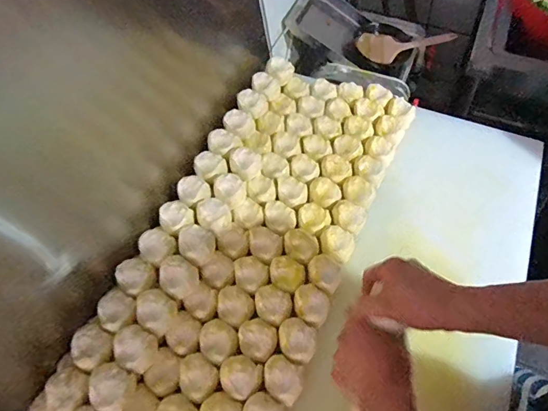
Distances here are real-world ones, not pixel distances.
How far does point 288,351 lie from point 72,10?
0.749 metres

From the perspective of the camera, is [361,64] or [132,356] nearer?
[132,356]

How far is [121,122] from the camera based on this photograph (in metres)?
0.909

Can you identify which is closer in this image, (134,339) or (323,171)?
(134,339)

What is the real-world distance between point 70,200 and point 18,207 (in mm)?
80

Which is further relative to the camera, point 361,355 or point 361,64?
point 361,64

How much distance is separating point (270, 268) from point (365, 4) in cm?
100.4

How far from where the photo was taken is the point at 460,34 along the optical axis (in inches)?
50.94

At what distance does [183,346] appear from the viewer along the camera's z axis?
2.090ft

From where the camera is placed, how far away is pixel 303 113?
2.706ft

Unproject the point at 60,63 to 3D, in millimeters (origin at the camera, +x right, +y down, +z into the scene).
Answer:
(-402, -278, 854)

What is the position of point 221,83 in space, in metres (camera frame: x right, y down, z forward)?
(-0.100, -0.245, 0.835)

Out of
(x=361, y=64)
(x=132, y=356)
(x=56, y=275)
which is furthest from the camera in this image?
(x=361, y=64)

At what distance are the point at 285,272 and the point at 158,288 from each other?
0.183m

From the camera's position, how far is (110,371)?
61.0cm

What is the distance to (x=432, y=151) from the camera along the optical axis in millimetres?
792

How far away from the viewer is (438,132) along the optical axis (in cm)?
80.8

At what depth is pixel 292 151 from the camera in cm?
77.9

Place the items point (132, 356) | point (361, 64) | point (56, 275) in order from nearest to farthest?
point (132, 356)
point (56, 275)
point (361, 64)

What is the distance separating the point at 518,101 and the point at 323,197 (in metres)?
0.714

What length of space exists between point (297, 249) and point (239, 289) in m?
0.108

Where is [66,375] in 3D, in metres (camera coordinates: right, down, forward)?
(-0.257, 0.212, 0.608)

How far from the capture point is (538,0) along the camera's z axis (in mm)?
1094
